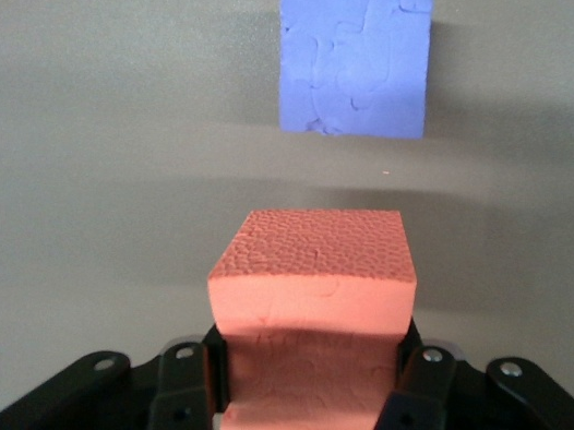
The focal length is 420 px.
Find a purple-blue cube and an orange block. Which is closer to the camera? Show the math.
Purple-blue cube: at (356, 47), depth ≈ 17.3 cm
Orange block: at (312, 287), depth ≈ 12.1 cm
Comparison: 12.1 < 17.3
Closer to the camera: orange block
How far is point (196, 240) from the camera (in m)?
0.260
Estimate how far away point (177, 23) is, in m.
0.232
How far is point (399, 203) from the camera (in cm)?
24.7
